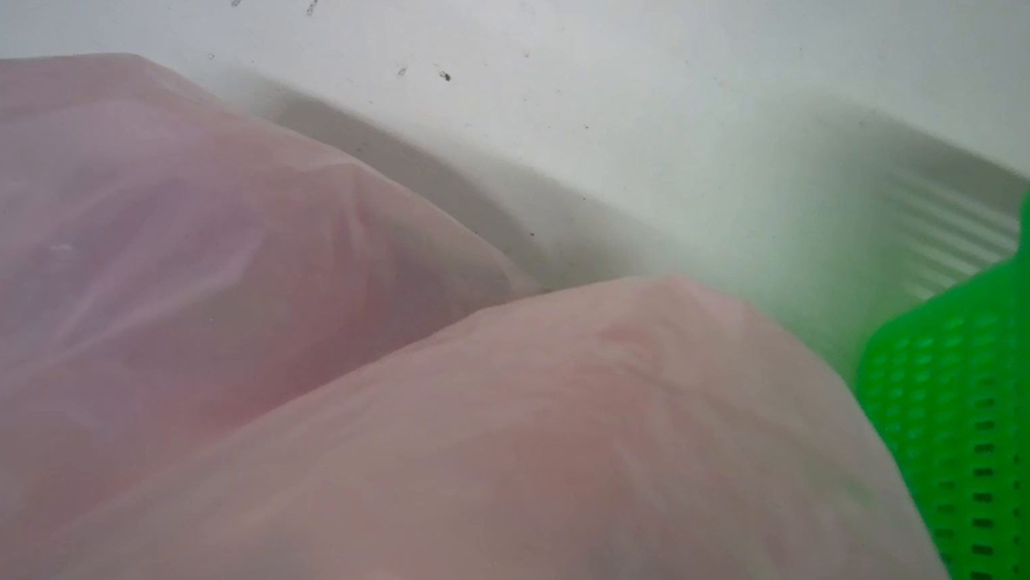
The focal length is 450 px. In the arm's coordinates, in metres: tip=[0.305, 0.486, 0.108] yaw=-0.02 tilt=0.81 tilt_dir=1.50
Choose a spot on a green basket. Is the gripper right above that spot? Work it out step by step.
Green basket: pixel (980, 375)
Spot straight below the gripper: (439, 499)
Gap right in the image ≈ 0.185 m
Gap up in the image ≈ 0.039 m
Image right, in the arm's axes = (cos(yaw), sin(yaw)) = (cos(-0.02), sin(-0.02)) = (1.000, -0.020)
Image up, in the arm's axes = (-sin(yaw), cos(yaw)) = (0.020, 1.000)
Move = gap right × image right + gap up × image up = 0.185 × (1.000, -0.020) + 0.039 × (0.020, 1.000) = (0.186, 0.035) m
Goal = tip + move = (0.305, 0.486) + (0.186, 0.035) = (0.491, 0.521) m
Distance to move = √(0.186² + 0.035²) = 0.189 m
Lined up (within 0.02 m)? 0.189 ≥ 0.02, so no
